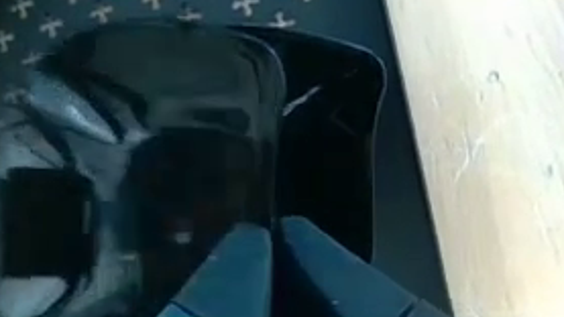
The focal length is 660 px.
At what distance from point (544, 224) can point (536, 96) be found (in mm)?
31

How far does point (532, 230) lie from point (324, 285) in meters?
0.10

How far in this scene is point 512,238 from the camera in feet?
0.54

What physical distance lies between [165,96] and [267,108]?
2.2 centimetres

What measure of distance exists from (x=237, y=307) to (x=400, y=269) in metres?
0.10

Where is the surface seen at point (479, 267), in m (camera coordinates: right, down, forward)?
(0.048, 0.027, 0.167)

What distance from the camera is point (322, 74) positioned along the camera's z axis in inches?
5.74

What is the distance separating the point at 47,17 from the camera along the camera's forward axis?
18.3cm

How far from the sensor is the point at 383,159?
0.17m

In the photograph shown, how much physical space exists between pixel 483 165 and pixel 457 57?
0.089ft

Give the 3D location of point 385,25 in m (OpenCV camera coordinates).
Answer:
(0.025, -0.033, 0.167)

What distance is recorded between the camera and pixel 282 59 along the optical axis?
0.14 m

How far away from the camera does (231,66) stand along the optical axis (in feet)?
0.46

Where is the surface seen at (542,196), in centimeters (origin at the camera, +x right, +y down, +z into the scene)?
(6.2, 0.9, 16.4)

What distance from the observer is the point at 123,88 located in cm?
14.2

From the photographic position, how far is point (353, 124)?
0.15 meters

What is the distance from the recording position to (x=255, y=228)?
101 mm

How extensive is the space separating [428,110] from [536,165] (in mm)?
28
